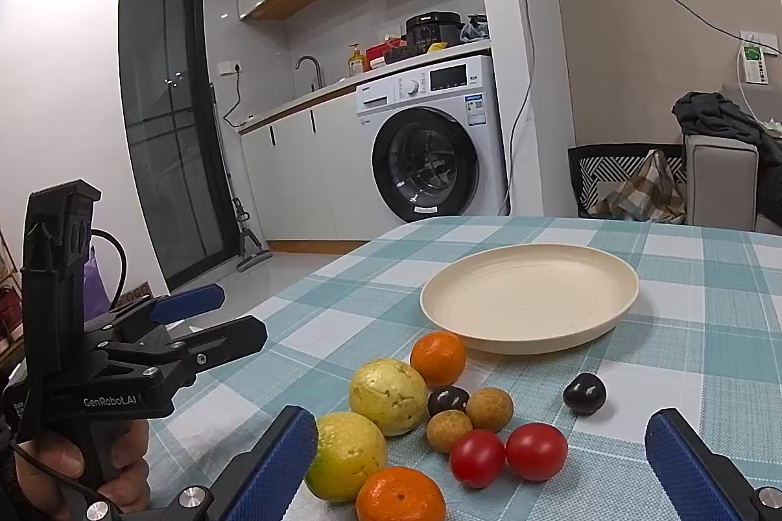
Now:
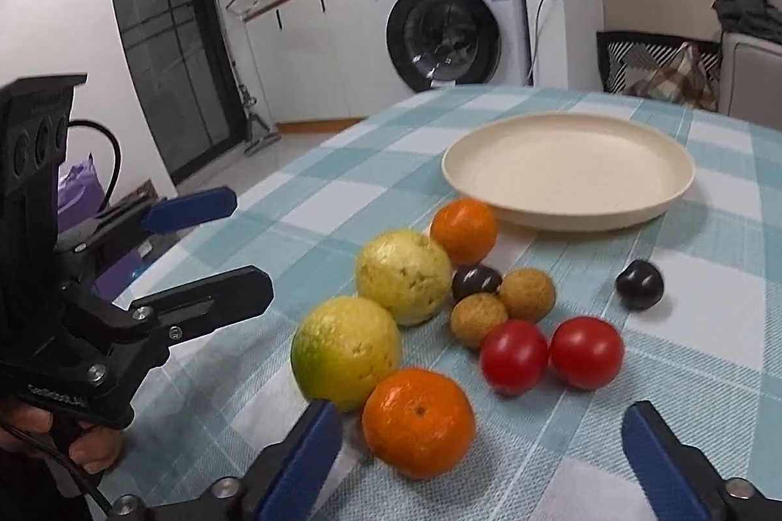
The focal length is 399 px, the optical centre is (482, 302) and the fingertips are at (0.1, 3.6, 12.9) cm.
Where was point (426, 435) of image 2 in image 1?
[405, 514]
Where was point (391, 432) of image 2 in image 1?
[378, 512]
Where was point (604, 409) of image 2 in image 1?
[553, 495]
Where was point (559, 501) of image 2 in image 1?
out of view
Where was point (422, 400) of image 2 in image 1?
[402, 489]
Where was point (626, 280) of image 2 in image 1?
[572, 392]
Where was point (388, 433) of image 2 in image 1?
[376, 513]
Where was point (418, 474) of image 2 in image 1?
out of view
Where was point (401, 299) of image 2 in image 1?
[385, 414]
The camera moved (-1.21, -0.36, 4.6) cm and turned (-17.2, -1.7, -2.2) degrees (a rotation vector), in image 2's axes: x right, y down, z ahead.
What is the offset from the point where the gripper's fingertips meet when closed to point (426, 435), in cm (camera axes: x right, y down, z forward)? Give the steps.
Match in image 1: (405, 514)
Lens distortion: too large to triangulate
Depth: about 12.8 cm
Right of the camera: about -1.9 cm
Down from the camera: about 4.5 cm
From the fingertips = (right, down, depth) - fingertips = (-1.9, 4.5, 12.8) - (0.1, 3.6, 12.9) = (-2.0, 0.9, -0.1) cm
Would the fingertips close on that exact spot? yes
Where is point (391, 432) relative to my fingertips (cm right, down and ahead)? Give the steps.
Match in image 1: (378, 512)
Lens distortion: too large to triangulate
Depth: about 12.8 cm
Right of the camera: about -3.1 cm
Down from the camera: about 4.4 cm
From the fingertips = (right, down, depth) - fingertips = (-3.1, 4.4, 12.8) - (0.1, 3.6, 12.9) = (-3.2, 0.8, -0.1) cm
Would the fingertips close on that exact spot? maybe
